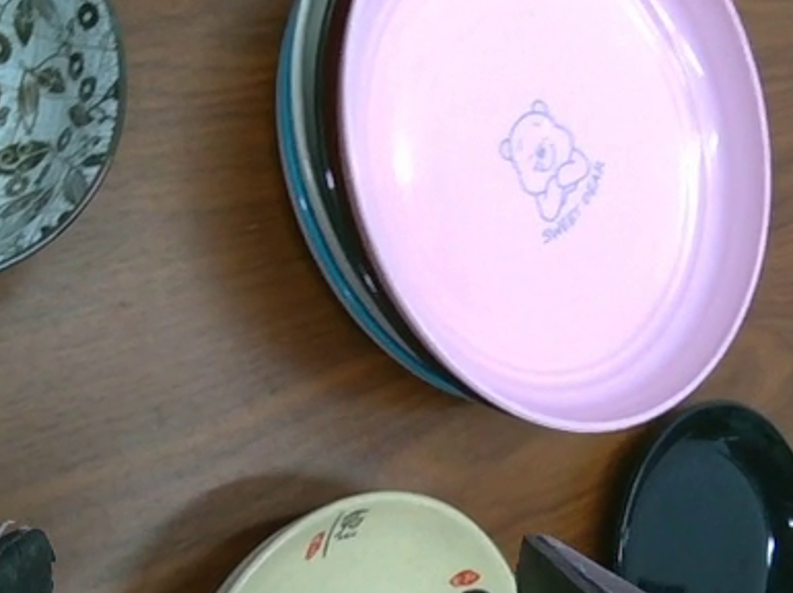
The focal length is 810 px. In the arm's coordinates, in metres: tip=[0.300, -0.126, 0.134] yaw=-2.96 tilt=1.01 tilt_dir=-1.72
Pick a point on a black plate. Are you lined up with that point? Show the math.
Black plate: at (717, 519)
Going straight down, the gripper lands at: (118, 521)
Error right in the image ≈ 0.296 m
Error up in the image ≈ -0.005 m
Image right, in the arm's axes = (cos(yaw), sin(yaw)) = (cos(-2.96), sin(-2.96)) = (-0.984, -0.181)
Image up, in the arm's axes = (-sin(yaw), cos(yaw)) = (0.181, -0.984)
Move = error right × image right + error up × image up = 0.296 × (-0.984, -0.181) + (-0.005) × (0.181, -0.984) = (-0.292, -0.049) m
Goal = tip + move = (0.300, -0.126) + (-0.292, -0.049) = (0.008, -0.175) m
Length of the move = √((-0.292)² + (-0.049)²) = 0.296 m
Lined up (within 0.02 m)? 0.296 ≥ 0.02, so no
